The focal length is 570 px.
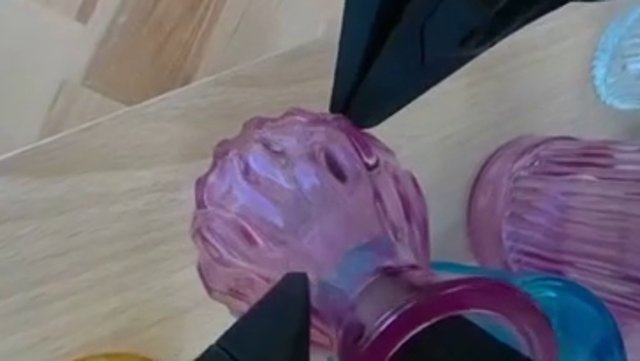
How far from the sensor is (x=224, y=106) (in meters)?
0.191

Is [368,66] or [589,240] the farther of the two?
[589,240]

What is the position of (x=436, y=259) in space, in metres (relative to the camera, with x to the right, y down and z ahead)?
(0.047, 0.032, 0.228)

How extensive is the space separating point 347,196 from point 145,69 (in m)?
0.131

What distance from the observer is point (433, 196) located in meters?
0.227

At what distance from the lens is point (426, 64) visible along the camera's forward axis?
0.435 ft

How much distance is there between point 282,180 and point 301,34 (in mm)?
135

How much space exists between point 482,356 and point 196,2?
19.7 cm

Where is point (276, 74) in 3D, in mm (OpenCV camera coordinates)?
(-15, -36, 198)

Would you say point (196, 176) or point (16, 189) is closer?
point (16, 189)

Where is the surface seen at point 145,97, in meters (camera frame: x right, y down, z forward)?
(-0.069, -0.032, 0.223)

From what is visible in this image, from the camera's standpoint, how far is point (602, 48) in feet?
0.845

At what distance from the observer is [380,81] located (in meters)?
0.143

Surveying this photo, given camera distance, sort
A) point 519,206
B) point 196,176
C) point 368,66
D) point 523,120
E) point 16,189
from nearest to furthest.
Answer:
point 368,66 → point 16,189 → point 196,176 → point 519,206 → point 523,120

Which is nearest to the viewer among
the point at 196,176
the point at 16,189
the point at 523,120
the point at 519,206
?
the point at 16,189

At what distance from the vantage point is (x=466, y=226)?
0.234 metres

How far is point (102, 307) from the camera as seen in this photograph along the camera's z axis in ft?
0.581

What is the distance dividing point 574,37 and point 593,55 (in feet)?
0.044

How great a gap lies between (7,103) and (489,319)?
7.30 inches

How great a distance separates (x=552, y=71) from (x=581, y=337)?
0.135 metres

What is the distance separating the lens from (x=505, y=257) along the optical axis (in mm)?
220

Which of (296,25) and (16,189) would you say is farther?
(296,25)

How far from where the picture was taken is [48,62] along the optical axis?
0.683ft
